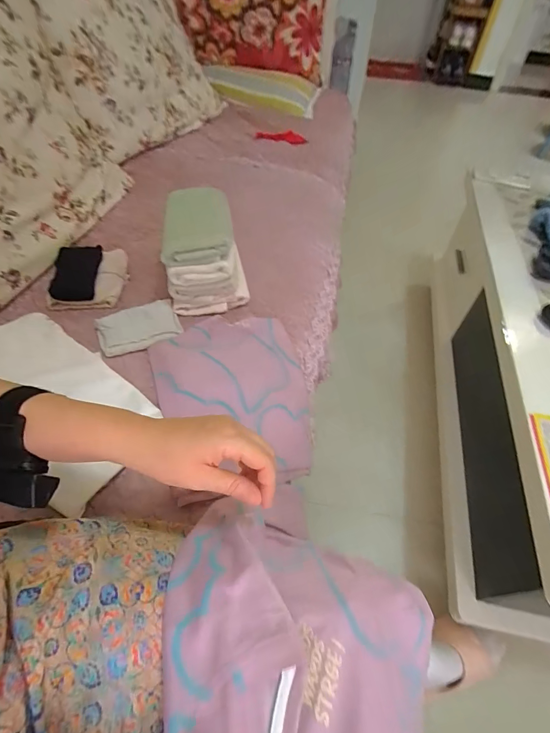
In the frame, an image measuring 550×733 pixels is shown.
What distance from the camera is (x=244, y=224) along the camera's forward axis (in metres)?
1.145

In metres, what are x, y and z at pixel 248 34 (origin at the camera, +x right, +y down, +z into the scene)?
(-0.092, -1.238, 1.476)

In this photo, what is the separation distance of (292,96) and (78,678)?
6.216 ft

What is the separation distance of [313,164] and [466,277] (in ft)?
2.113

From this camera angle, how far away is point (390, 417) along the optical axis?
107.5 cm

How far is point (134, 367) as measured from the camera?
0.595 m

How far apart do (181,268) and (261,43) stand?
4.547 ft

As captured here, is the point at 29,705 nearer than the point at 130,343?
Yes

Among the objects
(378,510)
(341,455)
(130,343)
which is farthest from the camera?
(341,455)

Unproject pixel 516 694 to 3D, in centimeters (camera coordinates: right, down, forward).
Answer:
(56.2, 76.7, 67.1)

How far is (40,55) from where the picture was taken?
2.841 feet

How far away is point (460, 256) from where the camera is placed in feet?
3.604

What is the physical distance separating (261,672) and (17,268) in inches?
31.08

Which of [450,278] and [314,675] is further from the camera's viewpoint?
[450,278]

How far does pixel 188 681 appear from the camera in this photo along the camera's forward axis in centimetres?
24.8

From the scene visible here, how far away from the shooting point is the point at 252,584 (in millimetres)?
275

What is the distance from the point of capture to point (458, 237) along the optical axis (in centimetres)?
119.7

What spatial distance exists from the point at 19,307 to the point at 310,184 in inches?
33.81

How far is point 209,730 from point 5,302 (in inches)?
29.85

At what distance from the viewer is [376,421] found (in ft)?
3.567

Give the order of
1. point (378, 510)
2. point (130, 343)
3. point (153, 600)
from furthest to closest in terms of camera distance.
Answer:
1. point (378, 510)
2. point (130, 343)
3. point (153, 600)

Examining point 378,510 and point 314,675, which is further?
point 378,510

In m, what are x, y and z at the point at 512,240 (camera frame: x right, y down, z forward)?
(0.609, -0.310, 0.883)
